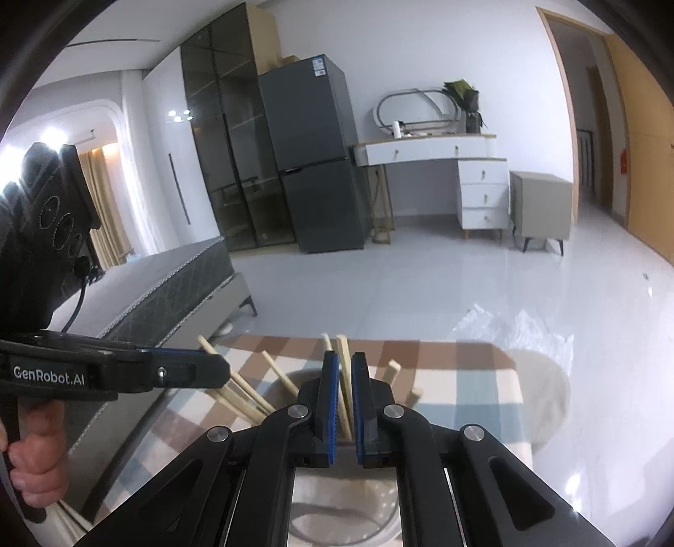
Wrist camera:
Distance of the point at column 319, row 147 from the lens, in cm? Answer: Depth: 147.4 centimeters.
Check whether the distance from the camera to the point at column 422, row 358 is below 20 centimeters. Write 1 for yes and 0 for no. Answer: 0
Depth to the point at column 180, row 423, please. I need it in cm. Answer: That's 34.5 centimeters.
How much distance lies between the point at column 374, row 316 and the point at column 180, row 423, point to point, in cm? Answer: That's roughly 89.6 centimeters.
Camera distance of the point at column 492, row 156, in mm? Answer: Estimated at 1272 millimeters.
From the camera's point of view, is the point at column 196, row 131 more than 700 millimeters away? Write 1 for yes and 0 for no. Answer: 1
